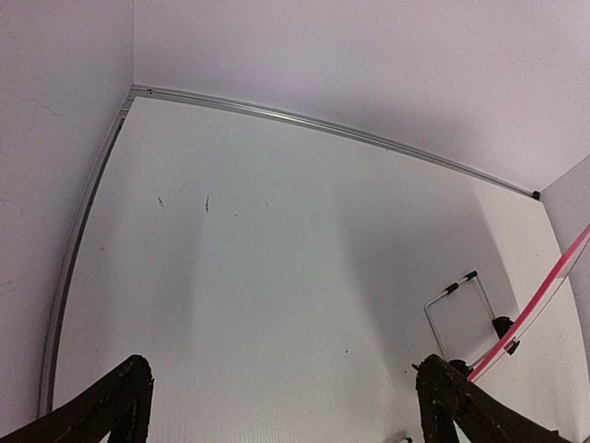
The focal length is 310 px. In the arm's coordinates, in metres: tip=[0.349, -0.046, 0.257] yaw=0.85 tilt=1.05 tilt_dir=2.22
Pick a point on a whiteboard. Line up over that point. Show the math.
Whiteboard: at (267, 257)
Going straight down, the gripper lands at: (209, 386)
Gap right in the image ~ 0.061 m
Gap up in the image ~ 0.164 m
Image right, in the arm's axes = (cos(yaw), sin(yaw)) = (cos(0.85), sin(0.85)) = (0.660, 0.751)
Image up, in the arm's axes = (-sin(yaw), cos(yaw)) = (-0.751, 0.660)
Move = gap right * image right + gap up * image up = 0.061 * (0.660, 0.751) + 0.164 * (-0.751, 0.660) = (-0.083, 0.154) m
New position = tip + move = (0.349, -0.046) + (-0.083, 0.154) = (0.266, 0.108) m
Length of the move = sqrt((-0.083)**2 + 0.154**2) = 0.175 m
Lined up already (within 0.02 m)? 0.175 >= 0.02, so no
